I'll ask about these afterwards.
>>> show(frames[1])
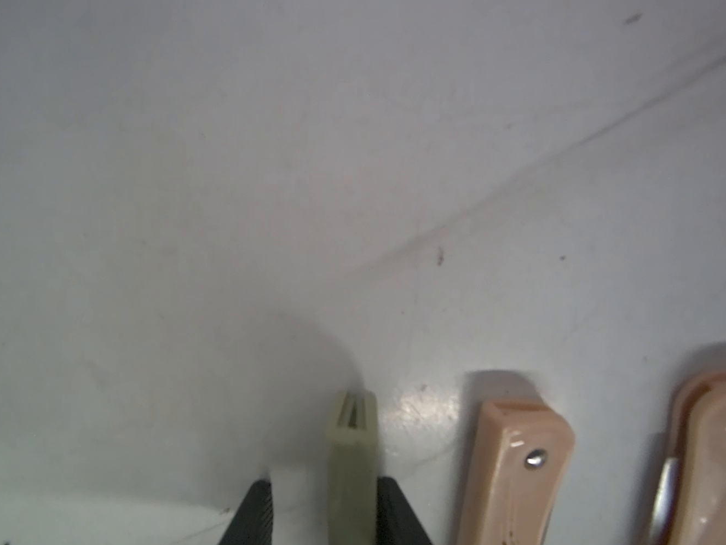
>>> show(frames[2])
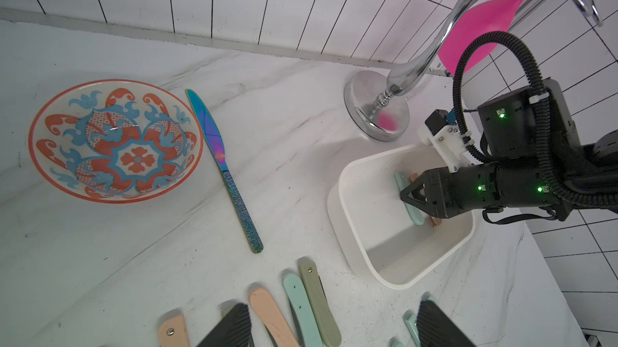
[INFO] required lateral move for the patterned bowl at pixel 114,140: Left.
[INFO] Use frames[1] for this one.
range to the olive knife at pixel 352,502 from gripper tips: 2.5 cm.
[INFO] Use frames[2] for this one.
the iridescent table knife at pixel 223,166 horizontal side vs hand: Left.
